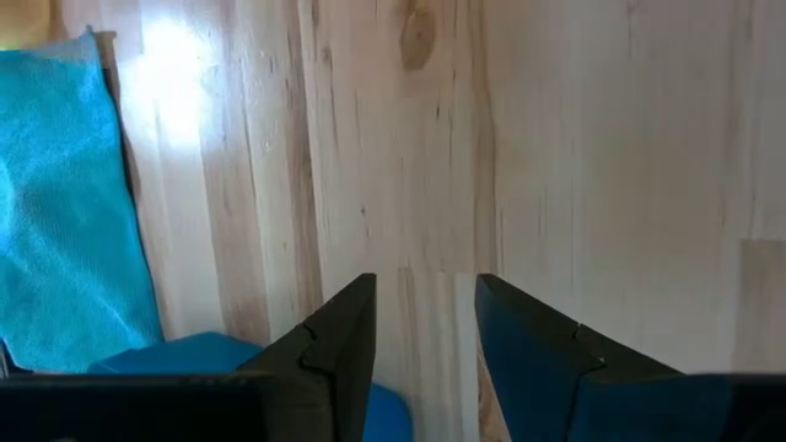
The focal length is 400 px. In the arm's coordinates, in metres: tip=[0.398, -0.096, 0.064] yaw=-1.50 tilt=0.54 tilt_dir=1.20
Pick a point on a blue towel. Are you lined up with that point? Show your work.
Blue towel: pixel (77, 301)
Spot straight below the gripper: (496, 250)
Error right in the picture ≈ -0.306 m
Error up in the picture ≈ -0.062 m
Picture right, in the arm's axes = (cos(yaw), sin(yaw)) = (cos(-1.50), sin(-1.50)) = (0.071, -0.997)
Picture up, in the arm's axes = (-sin(yaw), cos(yaw)) = (0.997, 0.071)
Move = error right × picture right + error up × picture up = -0.306 × (0.071, -0.997) + (-0.062) × (0.997, 0.071) = (-0.084, 0.301) m
Goal = tip + move = (0.398, -0.096) + (-0.084, 0.301) = (0.314, 0.205) m
Length of the move = √((-0.084)² + 0.301²) = 0.313 m
Lined up (within 0.02 m)? 0.313 ≥ 0.02, so no
